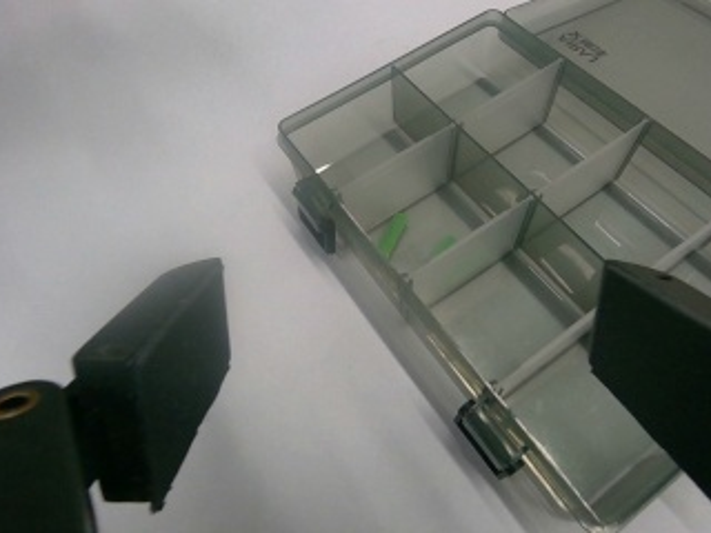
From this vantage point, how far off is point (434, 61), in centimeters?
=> approximately 24.6 cm
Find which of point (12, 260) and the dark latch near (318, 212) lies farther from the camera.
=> point (12, 260)
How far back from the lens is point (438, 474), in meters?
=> approximately 0.183 m
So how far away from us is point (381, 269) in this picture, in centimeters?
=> approximately 18.9 cm
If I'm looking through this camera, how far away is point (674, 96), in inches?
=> approximately 9.9 in
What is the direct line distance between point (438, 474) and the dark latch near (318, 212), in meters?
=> approximately 0.115 m
